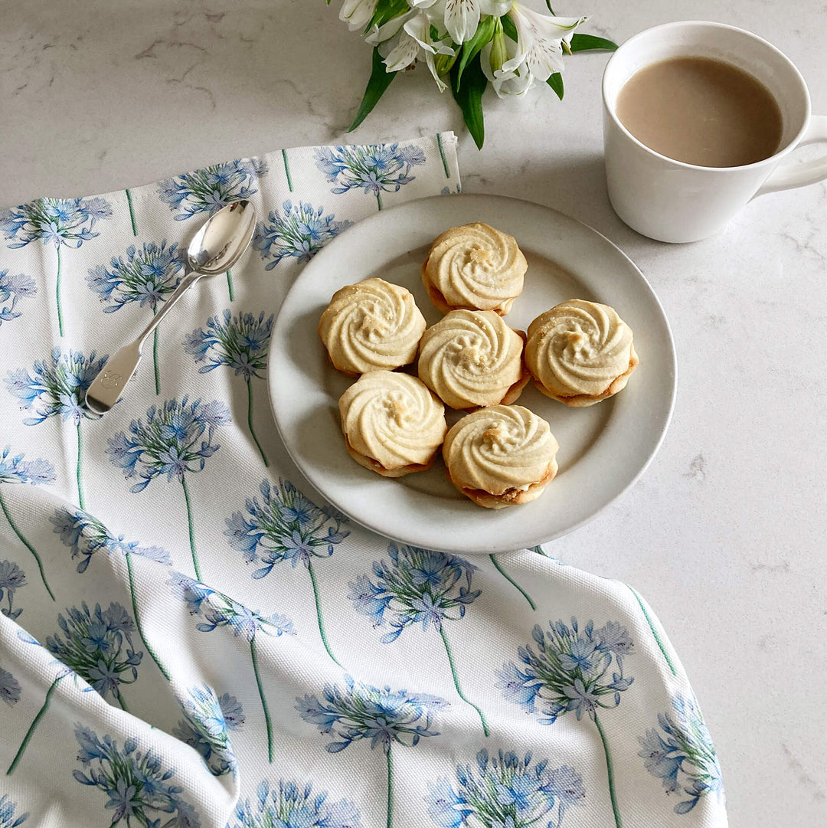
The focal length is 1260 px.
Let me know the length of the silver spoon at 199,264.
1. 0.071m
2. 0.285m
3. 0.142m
3.

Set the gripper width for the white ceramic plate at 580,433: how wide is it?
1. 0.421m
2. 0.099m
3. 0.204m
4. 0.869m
3.

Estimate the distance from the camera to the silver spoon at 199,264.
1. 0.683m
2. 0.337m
1.

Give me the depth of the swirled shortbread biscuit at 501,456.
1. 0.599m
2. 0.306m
1.

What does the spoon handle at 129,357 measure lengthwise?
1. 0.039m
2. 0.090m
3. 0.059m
2.

